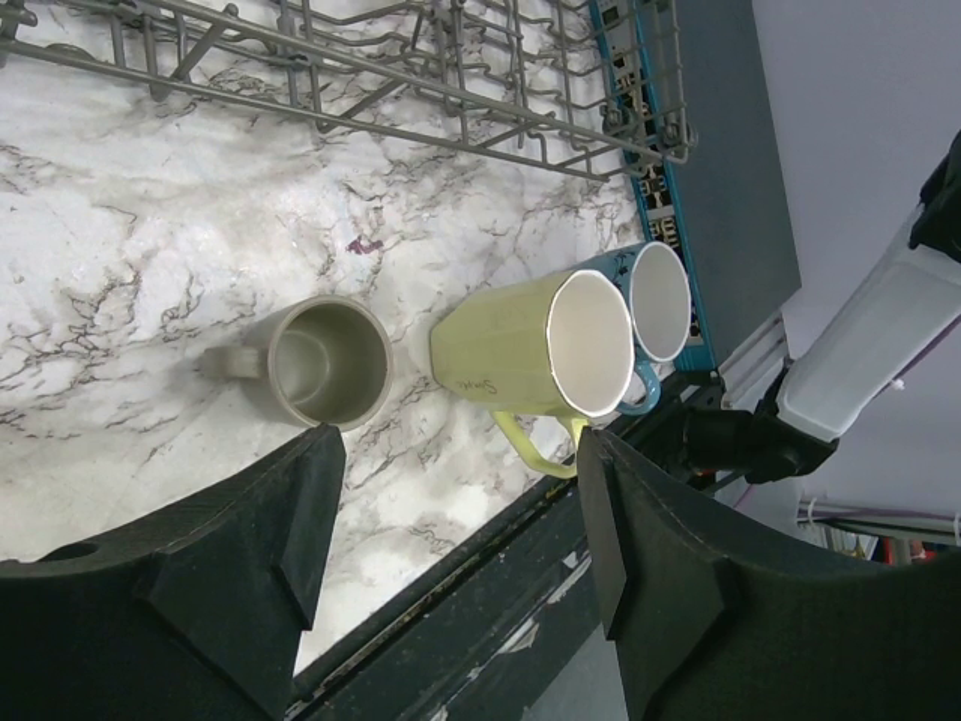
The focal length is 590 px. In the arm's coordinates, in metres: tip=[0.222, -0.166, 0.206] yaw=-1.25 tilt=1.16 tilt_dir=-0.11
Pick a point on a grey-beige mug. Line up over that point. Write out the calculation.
Grey-beige mug: pixel (316, 364)
Going straight down, the gripper lands at: (199, 438)
Offset right in the image: about 0.056 m
Offset up in the image: about 0.041 m
Image right, in the arm's axes = (cos(yaw), sin(yaw)) = (cos(-1.25), sin(-1.25)) = (0.315, -0.949)
Image up, in the arm's axes = (-sin(yaw), cos(yaw)) = (0.949, 0.315)
Move = offset right * image right + offset up * image up = 0.056 * (0.315, -0.949) + 0.041 * (0.949, 0.315) = (0.057, -0.040) m
New position = tip + move = (0.222, -0.166) + (0.057, -0.040) = (0.279, -0.206) m
Distance to move = sqrt(0.057^2 + (-0.040)^2) = 0.070 m
Lined up before moving (within 0.02 m)? 0.070 >= 0.02, so no
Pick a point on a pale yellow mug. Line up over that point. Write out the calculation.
Pale yellow mug: pixel (542, 346)
Going straight down, the gripper lands at: (199, 438)
Offset right in the image: about 0.130 m
Offset up in the image: about 0.048 m
Image right, in the arm's axes = (cos(yaw), sin(yaw)) = (cos(-1.25), sin(-1.25)) = (0.315, -0.949)
Image up, in the arm's axes = (-sin(yaw), cos(yaw)) = (0.949, 0.315)
Move = offset right * image right + offset up * image up = 0.130 * (0.315, -0.949) + 0.048 * (0.949, 0.315) = (0.087, -0.108) m
New position = tip + move = (0.222, -0.166) + (0.087, -0.108) = (0.309, -0.274) m
Distance to move = sqrt(0.087^2 + (-0.108)^2) = 0.139 m
Lined up before moving (within 0.02 m)? 0.139 >= 0.02, so no
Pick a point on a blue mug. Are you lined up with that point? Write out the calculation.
Blue mug: pixel (649, 274)
Going straight down, the gripper lands at: (199, 438)
Offset right in the image: about 0.270 m
Offset up in the image: about 0.116 m
Image right, in the arm's axes = (cos(yaw), sin(yaw)) = (cos(-1.25), sin(-1.25)) = (0.315, -0.949)
Image up, in the arm's axes = (-sin(yaw), cos(yaw)) = (0.949, 0.315)
Move = offset right * image right + offset up * image up = 0.270 * (0.315, -0.949) + 0.116 * (0.949, 0.315) = (0.195, -0.220) m
New position = tip + move = (0.222, -0.166) + (0.195, -0.220) = (0.417, -0.386) m
Distance to move = sqrt(0.195^2 + (-0.220)^2) = 0.294 m
Lined up (within 0.02 m)? 0.294 >= 0.02, so no
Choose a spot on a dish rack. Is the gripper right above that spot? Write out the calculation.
Dish rack: pixel (529, 83)
Going straight down, the gripper lands at: (199, 438)
Offset right in the image: about 0.233 m
Offset up in the image: about 0.284 m
Image right, in the arm's axes = (cos(yaw), sin(yaw)) = (cos(-1.25), sin(-1.25)) = (0.315, -0.949)
Image up, in the arm's axes = (-sin(yaw), cos(yaw)) = (0.949, 0.315)
Move = offset right * image right + offset up * image up = 0.233 * (0.315, -0.949) + 0.284 * (0.949, 0.315) = (0.343, -0.132) m
New position = tip + move = (0.222, -0.166) + (0.343, -0.132) = (0.565, -0.298) m
Distance to move = sqrt(0.343^2 + (-0.132)^2) = 0.368 m
Lined up (within 0.02 m)? 0.368 >= 0.02, so no
